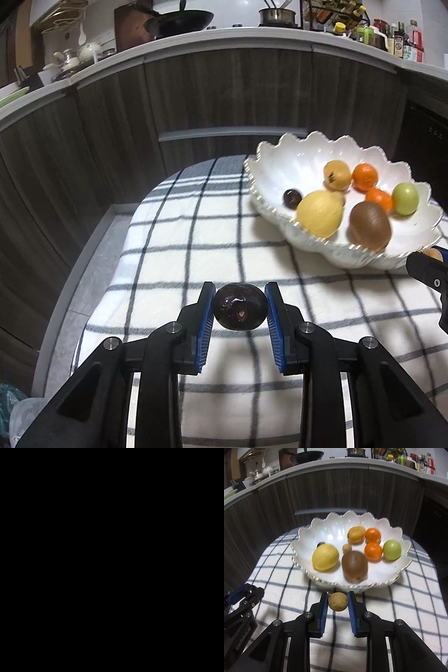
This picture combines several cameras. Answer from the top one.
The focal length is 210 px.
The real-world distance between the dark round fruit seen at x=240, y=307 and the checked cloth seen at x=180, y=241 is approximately eighteen centimetres.
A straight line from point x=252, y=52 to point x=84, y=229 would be one hundred centimetres long.
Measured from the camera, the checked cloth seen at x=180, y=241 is twenty-seven centimetres away.
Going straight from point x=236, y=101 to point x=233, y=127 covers ten centimetres.
